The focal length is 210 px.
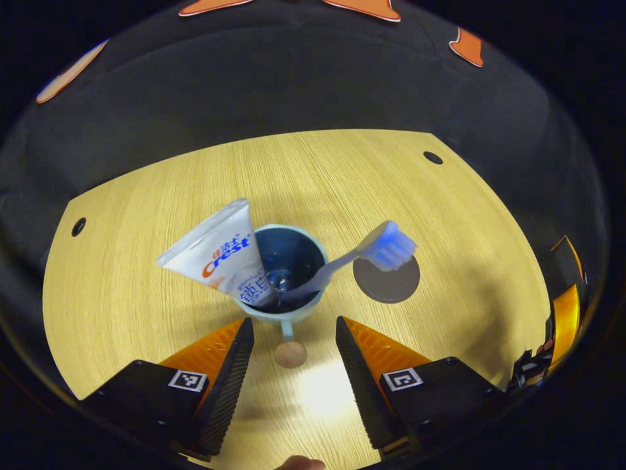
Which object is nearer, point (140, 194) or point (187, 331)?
point (187, 331)

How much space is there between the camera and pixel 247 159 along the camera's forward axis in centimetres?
36.1

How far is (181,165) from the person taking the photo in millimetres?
345

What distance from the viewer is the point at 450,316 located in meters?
0.211

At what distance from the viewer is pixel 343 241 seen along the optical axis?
271mm

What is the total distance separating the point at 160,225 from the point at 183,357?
0.268 m

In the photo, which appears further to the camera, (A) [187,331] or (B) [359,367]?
(A) [187,331]

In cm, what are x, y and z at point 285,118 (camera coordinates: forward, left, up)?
(38.0, 5.1, 28.3)

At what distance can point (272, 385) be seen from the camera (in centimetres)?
16.4

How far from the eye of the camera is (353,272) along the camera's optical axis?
0.249 m

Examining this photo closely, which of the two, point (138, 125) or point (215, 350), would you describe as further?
point (138, 125)

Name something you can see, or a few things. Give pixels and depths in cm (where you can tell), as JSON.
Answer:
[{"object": "coaster", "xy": [392, 284], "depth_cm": 24.2}, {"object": "cup", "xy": [289, 311]}, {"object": "desk", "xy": [137, 274], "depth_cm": 21.4}]

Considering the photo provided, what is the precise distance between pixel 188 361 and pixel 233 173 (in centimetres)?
33.8

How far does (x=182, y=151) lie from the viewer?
365mm

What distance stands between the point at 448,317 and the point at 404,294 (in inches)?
3.07

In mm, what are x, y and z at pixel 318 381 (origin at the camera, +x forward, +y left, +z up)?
(172, -11, -177)

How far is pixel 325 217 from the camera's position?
293 mm

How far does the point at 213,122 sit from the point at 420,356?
487 mm
